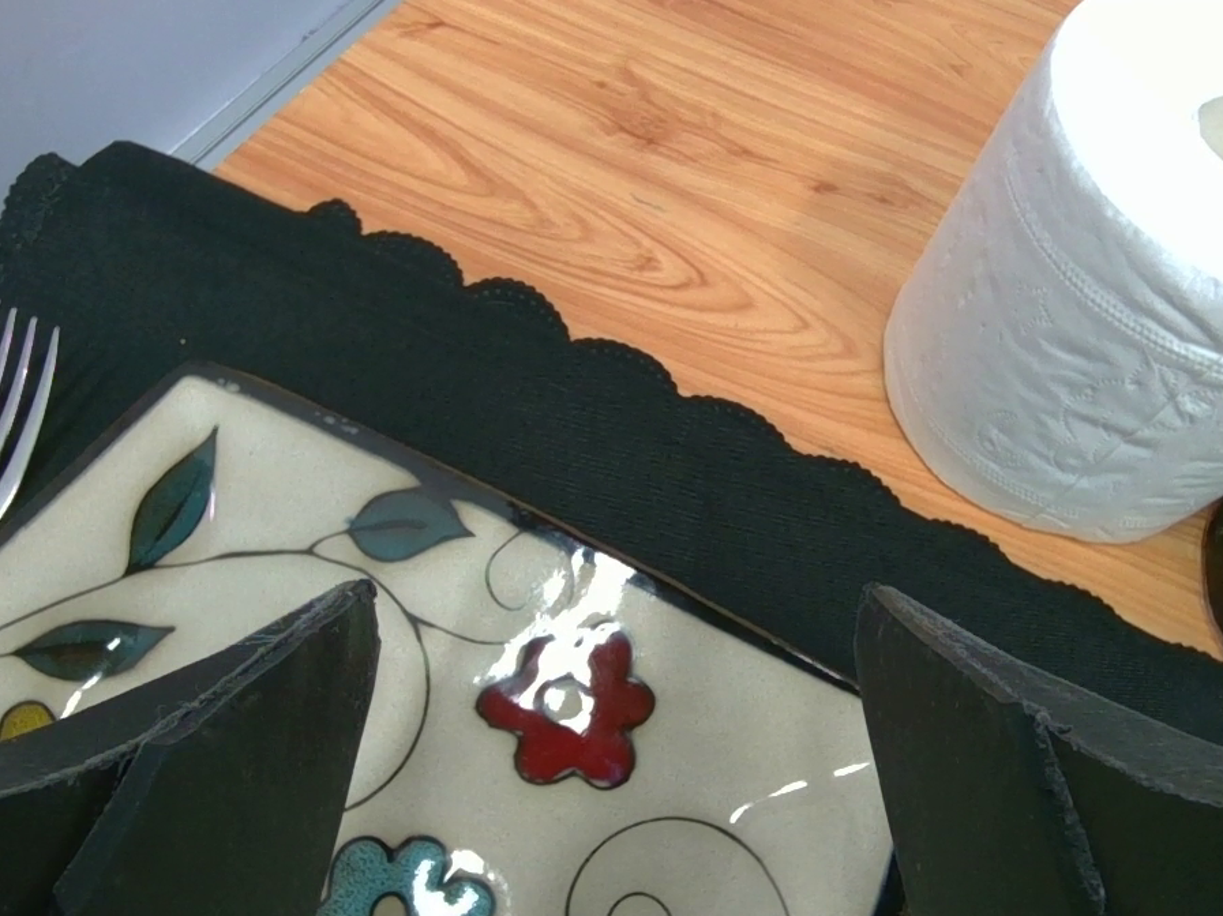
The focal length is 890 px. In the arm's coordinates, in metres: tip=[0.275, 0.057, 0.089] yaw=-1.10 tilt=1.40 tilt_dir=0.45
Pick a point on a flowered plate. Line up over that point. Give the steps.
Flowered plate: pixel (616, 822)
Where the gripper would land: (584, 715)
Gap right in the image: about 0.007 m
Gap up in the image: about -0.023 m
Image right, in the arm's axes = (cos(yaw), sin(yaw)) = (cos(-1.10), sin(-1.10)) = (0.454, -0.891)
Image up, in the arm's axes = (-sin(yaw), cos(yaw)) = (0.891, 0.454)
Move = gap right * image right + gap up * image up = 0.007 * (0.454, -0.891) + (-0.023) * (0.891, 0.454) = (-0.017, -0.017) m
Goal = tip + move = (0.275, 0.057) + (-0.017, -0.017) = (0.258, 0.040) m
Distance to move = sqrt((-0.017)^2 + (-0.017)^2) = 0.024 m
Already lined up (within 0.02 m)? 0.024 >= 0.02, so no
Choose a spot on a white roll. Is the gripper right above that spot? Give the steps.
White roll: pixel (1199, 270)
Where the gripper would land: (584, 715)
Gap right in the image: about 0.115 m
Gap up in the image: about 0.071 m
Image right, in the arm's axes = (cos(yaw), sin(yaw)) = (cos(-1.10), sin(-1.10)) = (0.454, -0.891)
Image up, in the arm's axes = (-sin(yaw), cos(yaw)) = (0.891, 0.454)
Move = gap right * image right + gap up * image up = 0.115 * (0.454, -0.891) + 0.071 * (0.891, 0.454) = (0.115, -0.070) m
Goal = tip + move = (0.275, 0.057) + (0.115, -0.070) = (0.390, -0.013) m
Distance to move = sqrt(0.115^2 + (-0.070)^2) = 0.135 m
Lined up (within 0.02 m)? 0.135 >= 0.02, so no
